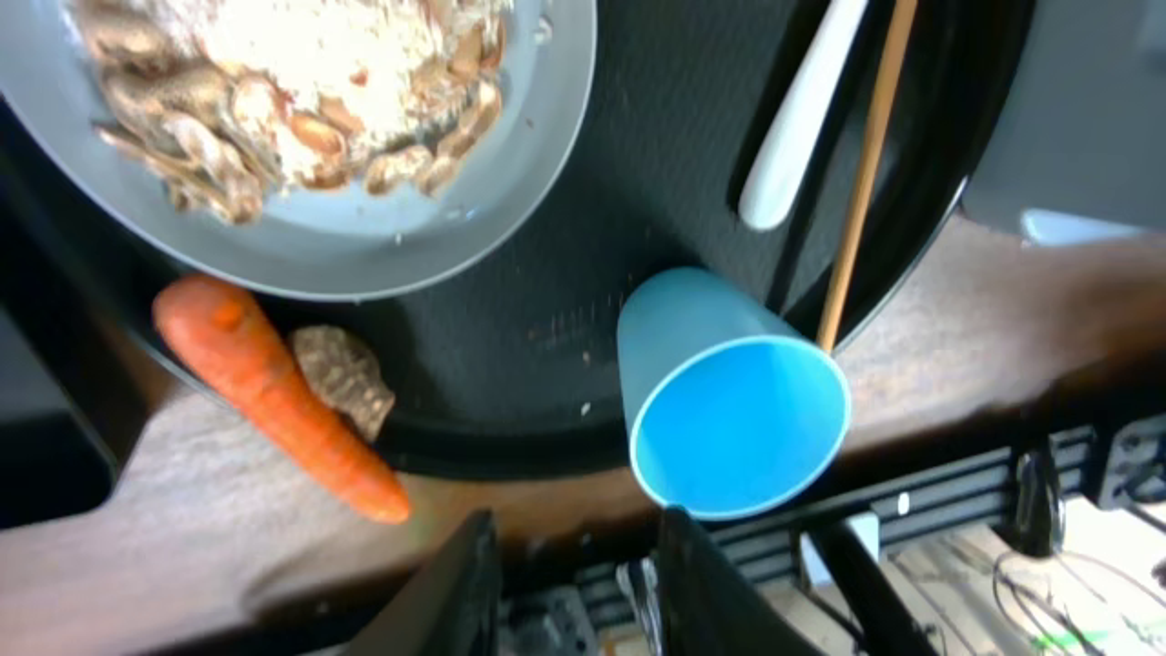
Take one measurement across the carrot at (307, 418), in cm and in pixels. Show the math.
Real size ≈ 13.2 cm
Edges: (173, 284), (405, 516)
Apparent size = sqrt((405 - 173)^2 + (516 - 284)^2) = 328 px
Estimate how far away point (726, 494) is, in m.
0.216
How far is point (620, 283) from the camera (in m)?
0.261
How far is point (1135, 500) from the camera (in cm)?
33.6
